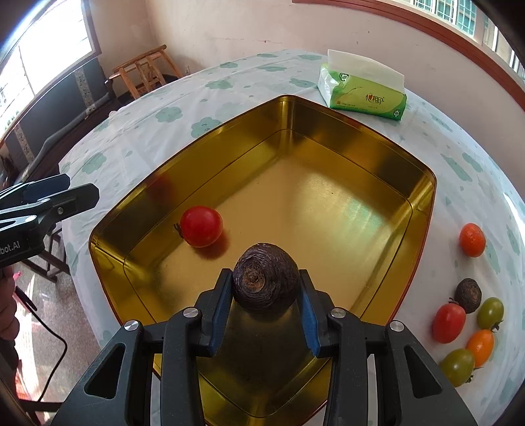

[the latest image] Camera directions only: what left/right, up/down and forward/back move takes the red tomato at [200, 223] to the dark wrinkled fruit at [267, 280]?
46mm to the right; 29mm down; 37mm back
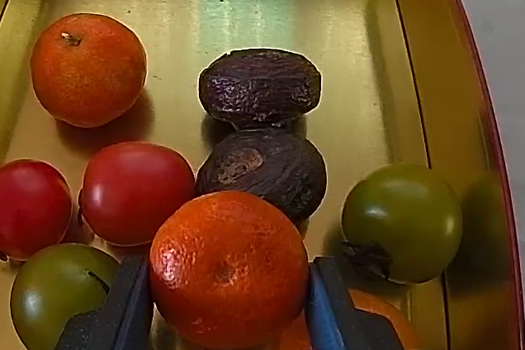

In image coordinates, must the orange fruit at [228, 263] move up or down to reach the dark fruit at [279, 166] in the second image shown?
up
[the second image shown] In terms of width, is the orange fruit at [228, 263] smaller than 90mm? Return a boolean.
true
